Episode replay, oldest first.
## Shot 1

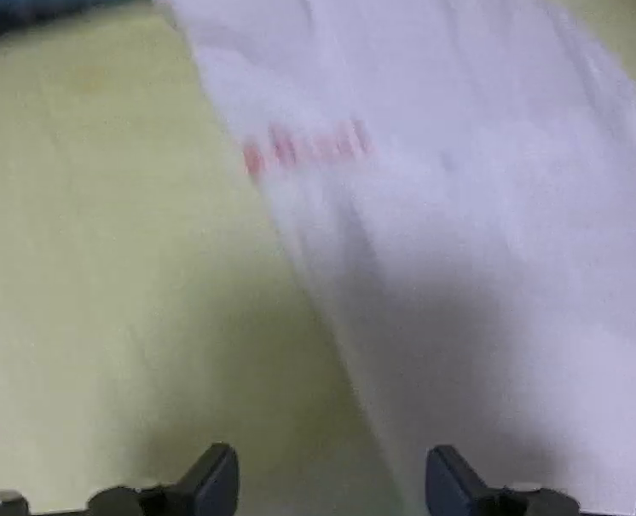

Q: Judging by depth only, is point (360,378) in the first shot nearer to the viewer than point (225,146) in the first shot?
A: Yes
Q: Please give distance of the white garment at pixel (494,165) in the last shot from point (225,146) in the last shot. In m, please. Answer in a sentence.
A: distance from the white garment at pixel (494,165) in the last shot to point (225,146) in the last shot is roughly 0.118 m
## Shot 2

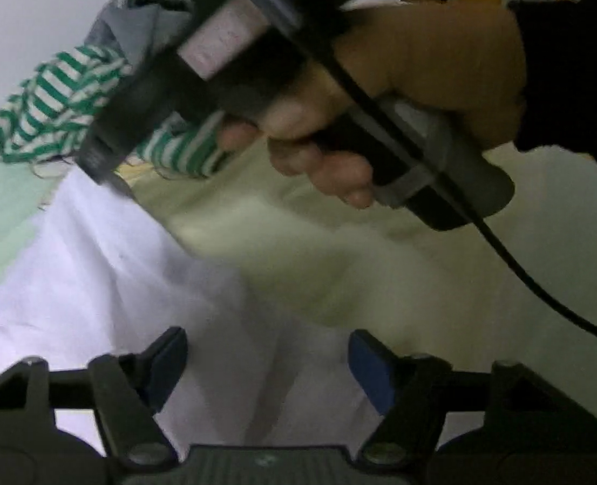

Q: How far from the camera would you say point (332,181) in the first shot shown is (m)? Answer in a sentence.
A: The image puts point (332,181) in the first shot shown at a depth of 0.264 m.
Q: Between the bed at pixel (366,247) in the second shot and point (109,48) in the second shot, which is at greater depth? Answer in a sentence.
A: Measured from the camera, the farther of the bed at pixel (366,247) in the second shot and point (109,48) in the second shot is point (109,48) in the second shot.
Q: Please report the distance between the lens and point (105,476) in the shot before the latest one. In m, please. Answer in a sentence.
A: The distance between the camera and point (105,476) in the shot before the latest one comes out to 0.185 m.
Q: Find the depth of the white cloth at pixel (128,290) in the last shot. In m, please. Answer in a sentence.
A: The distance between the camera and the white cloth at pixel (128,290) in the last shot comes out to 0.232 m.
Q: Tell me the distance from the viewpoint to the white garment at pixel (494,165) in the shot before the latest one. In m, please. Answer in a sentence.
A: The z-distance from the camera to the white garment at pixel (494,165) in the shot before the latest one is 0.266 m.
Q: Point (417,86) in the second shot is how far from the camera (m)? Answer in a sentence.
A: The camera is separated from point (417,86) in the second shot by 0.124 m.
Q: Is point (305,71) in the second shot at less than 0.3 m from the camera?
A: Yes
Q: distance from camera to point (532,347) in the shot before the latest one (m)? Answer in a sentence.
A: Point (532,347) in the shot before the latest one lies at roughly 0.219 m from the camera.
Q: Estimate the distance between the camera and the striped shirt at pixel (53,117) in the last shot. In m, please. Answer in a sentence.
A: The camera sees the striped shirt at pixel (53,117) in the last shot at a depth of 0.342 m.
